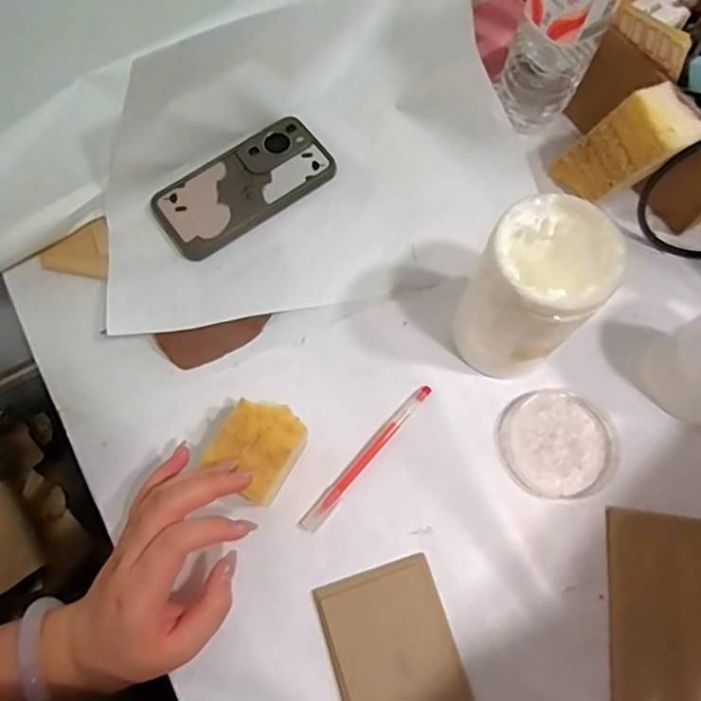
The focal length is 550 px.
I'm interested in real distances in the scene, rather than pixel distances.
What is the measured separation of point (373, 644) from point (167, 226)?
0.375 metres

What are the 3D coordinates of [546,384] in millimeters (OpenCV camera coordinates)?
(161, 28, 448)

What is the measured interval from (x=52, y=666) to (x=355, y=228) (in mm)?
391

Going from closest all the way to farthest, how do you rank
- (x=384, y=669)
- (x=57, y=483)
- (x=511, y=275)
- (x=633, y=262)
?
(x=511, y=275) → (x=384, y=669) → (x=633, y=262) → (x=57, y=483)

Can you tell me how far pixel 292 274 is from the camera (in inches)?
18.75

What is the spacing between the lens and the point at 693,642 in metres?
0.361

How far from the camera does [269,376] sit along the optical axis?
444 mm

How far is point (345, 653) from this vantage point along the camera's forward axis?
0.377 metres

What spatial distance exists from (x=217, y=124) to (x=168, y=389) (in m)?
0.239

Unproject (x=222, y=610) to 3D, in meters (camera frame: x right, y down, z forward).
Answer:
(-0.082, 0.166, 0.348)

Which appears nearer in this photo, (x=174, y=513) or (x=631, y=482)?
(x=174, y=513)

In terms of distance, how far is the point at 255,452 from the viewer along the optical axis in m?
0.387

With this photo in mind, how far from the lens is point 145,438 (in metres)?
0.434

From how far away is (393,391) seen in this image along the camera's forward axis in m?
0.439

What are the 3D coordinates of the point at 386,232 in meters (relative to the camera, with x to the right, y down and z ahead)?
(0.033, -0.106, 0.488)

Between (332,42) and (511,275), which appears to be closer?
(511,275)

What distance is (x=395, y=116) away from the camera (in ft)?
1.700

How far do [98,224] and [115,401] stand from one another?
0.545 feet

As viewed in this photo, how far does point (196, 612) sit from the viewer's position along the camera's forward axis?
345 millimetres

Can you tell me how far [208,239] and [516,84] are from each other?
0.321 m

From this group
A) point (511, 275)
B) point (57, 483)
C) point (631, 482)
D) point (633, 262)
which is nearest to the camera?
point (511, 275)

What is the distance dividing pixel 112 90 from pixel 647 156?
0.426m

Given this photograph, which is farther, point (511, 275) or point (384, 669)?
point (384, 669)
